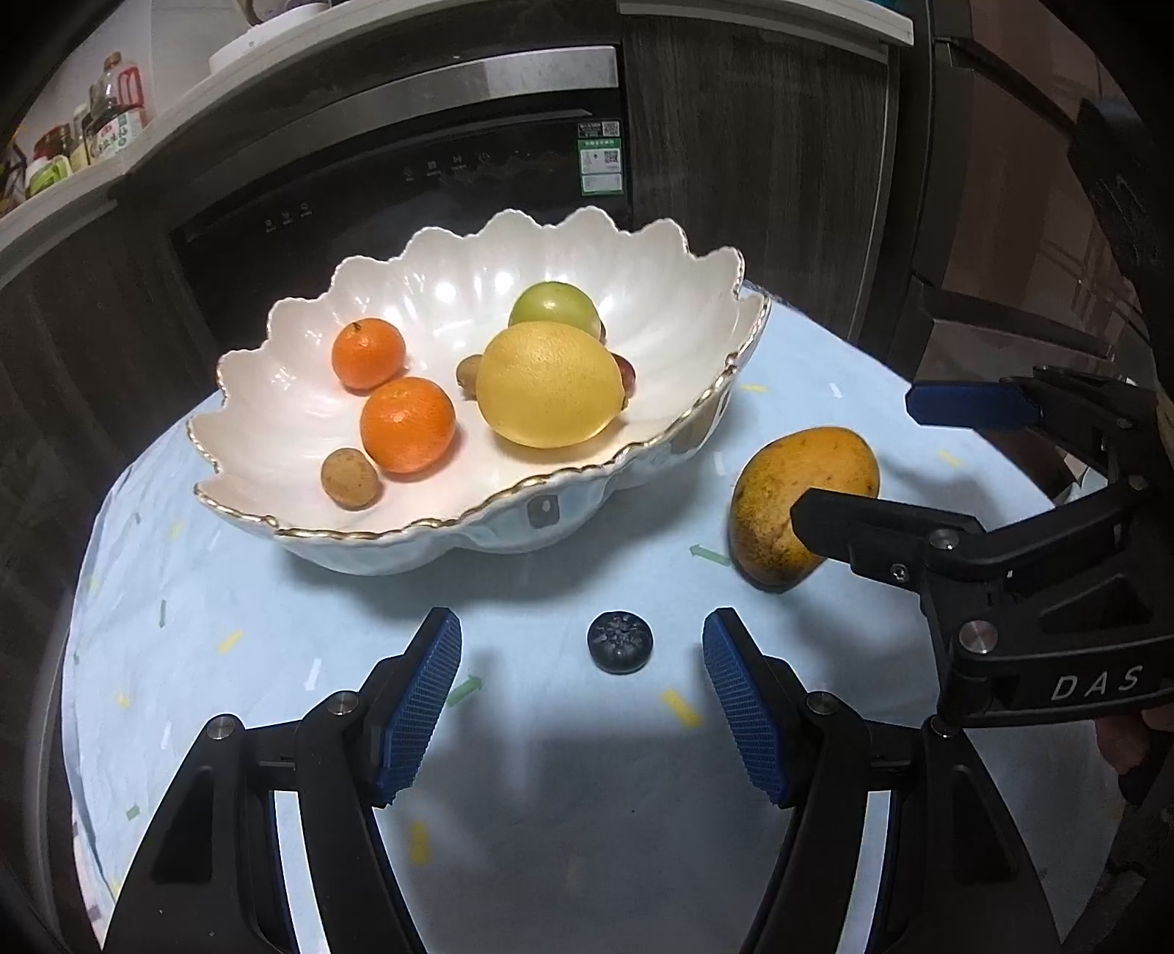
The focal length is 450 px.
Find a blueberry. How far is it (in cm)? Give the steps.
Position in the image: (621, 641)
Opposite edges: (586, 643), (653, 643)
Size in pixels = 653 - 586 = 67 px
Physical size ≈ 2.2 cm
Depth = focal length · physical size / size in pixels = 450 · 2.2 / 67 = 14.8 cm
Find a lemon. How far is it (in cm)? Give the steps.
Position in the image: (549, 384)
Opposite edges: (475, 385), (623, 385)
Size in pixels = 623 - 475 = 148 px
Physical size ≈ 6.1 cm
Depth = focal length · physical size / size in pixels = 450 · 6.1 / 148 = 18.5 cm
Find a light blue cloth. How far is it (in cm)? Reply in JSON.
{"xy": [514, 808], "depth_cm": 11.3}
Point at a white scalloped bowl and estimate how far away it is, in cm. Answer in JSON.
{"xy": [661, 309], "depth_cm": 24.4}
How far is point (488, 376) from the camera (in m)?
0.174
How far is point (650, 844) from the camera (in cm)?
10.3
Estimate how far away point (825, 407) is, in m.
0.215
